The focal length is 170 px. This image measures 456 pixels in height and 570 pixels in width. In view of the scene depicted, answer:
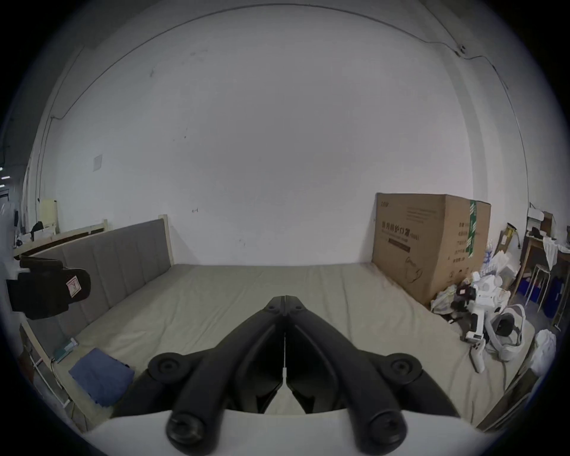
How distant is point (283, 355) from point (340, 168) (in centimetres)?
109.2

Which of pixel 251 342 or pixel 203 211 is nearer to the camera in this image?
pixel 251 342

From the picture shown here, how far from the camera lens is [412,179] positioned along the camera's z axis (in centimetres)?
100.2

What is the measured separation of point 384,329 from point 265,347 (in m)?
0.619

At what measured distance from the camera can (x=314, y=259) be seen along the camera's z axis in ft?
3.648

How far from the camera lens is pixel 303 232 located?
1080 millimetres

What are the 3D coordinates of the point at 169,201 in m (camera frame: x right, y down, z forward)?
(-0.838, -0.199, 1.038)

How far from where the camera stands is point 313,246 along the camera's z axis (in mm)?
1097

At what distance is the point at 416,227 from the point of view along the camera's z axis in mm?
655

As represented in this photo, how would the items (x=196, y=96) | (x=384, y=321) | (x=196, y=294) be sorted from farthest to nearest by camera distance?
(x=196, y=96) > (x=196, y=294) > (x=384, y=321)

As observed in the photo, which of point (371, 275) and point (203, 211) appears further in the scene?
point (203, 211)

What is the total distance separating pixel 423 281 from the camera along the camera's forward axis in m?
0.575

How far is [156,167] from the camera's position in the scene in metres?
0.989

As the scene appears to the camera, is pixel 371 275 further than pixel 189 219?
No

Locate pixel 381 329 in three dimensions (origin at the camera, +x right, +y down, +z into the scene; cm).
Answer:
(34.5, 36.2, 46.5)

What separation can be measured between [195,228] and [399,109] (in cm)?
178.8

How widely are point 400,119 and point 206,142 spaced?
56.55 inches

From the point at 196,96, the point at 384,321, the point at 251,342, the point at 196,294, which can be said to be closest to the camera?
the point at 251,342

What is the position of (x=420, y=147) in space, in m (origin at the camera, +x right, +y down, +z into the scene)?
(1.073, -0.641, 0.947)

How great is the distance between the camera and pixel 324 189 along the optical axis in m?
1.031

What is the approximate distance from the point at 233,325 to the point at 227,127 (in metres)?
1.124

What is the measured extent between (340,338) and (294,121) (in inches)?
45.27

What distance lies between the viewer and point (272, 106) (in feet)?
3.027
